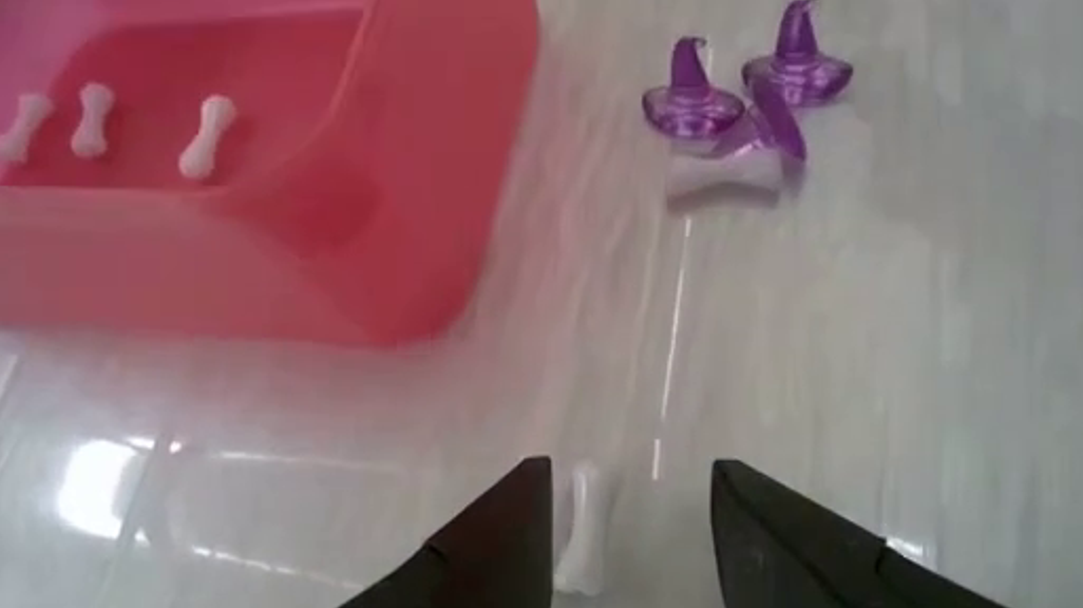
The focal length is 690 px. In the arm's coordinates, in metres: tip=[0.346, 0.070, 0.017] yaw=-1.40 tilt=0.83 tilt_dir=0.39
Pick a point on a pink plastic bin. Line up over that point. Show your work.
Pink plastic bin: at (319, 248)
Going straight down, the gripper lands at: (652, 520)
Offset right in the picture ≈ -0.043 m
Offset up in the picture ≈ 0.033 m
Picture right, in the arm's axes = (cos(yaw), sin(yaw)) = (cos(-1.40), sin(-1.40)) = (0.170, -0.985)
Picture up, in the arm's axes = (-sin(yaw), cos(yaw)) = (0.985, 0.170)
Move = offset right × picture right + offset up × picture up = -0.043 × (0.170, -0.985) + 0.033 × (0.985, 0.170) = (0.025, 0.048) m
New position = tip + move = (0.346, 0.070) + (0.025, 0.048) = (0.371, 0.118) m
Length of the move = √(0.025² + 0.048²) = 0.054 m
Lined up already (within 0.02 m)? 0.054 ≥ 0.02, so no
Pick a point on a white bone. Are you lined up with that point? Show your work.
White bone: at (9, 150)
Going straight down, the gripper lands at: (652, 520)
Offset right in the picture ≈ -0.189 m
Offset up in the picture ≈ 0.119 m
Picture right, in the arm's axes = (cos(yaw), sin(yaw)) = (cos(-1.40), sin(-1.40)) = (0.170, -0.985)
Picture up, in the arm's axes = (-sin(yaw), cos(yaw)) = (0.985, 0.170)
Move = offset right × picture right + offset up × picture up = -0.189 × (0.170, -0.985) + 0.119 × (0.985, 0.170) = (0.085, 0.206) m
New position = tip + move = (0.346, 0.070) + (0.085, 0.206) = (0.431, 0.276) m
Length of the move = √(0.085² + 0.206²) = 0.223 m
Lined up (within 0.02 m)? 0.223 ≥ 0.02, so no
